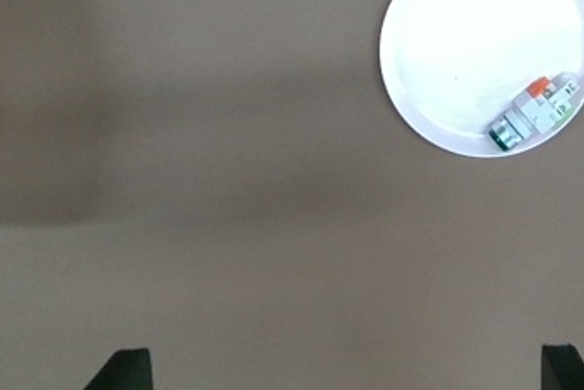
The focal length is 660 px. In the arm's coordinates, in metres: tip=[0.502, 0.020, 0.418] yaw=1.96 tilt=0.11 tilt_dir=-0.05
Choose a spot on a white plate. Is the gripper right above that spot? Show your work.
White plate: pixel (491, 16)
Going straight down, the gripper lands at: (395, 83)
Error right in the picture ≈ 0.082 m
Error up in the picture ≈ 0.055 m
Picture right, in the arm's axes = (cos(yaw), sin(yaw)) = (cos(1.96), sin(1.96)) = (-0.379, 0.925)
Picture up, in the arm's axes = (-sin(yaw), cos(yaw)) = (-0.925, -0.379)
Move = error right × picture right + error up × picture up = 0.082 × (-0.379, 0.925) + 0.055 × (-0.925, -0.379) = (-0.082, 0.055) m
Goal = tip + move = (0.502, 0.020) + (-0.082, 0.055) = (0.420, 0.075) m
Distance to move = √((-0.082)² + 0.055²) = 0.099 m
Lined up (within 0.02 m)? 0.099 ≥ 0.02, so no
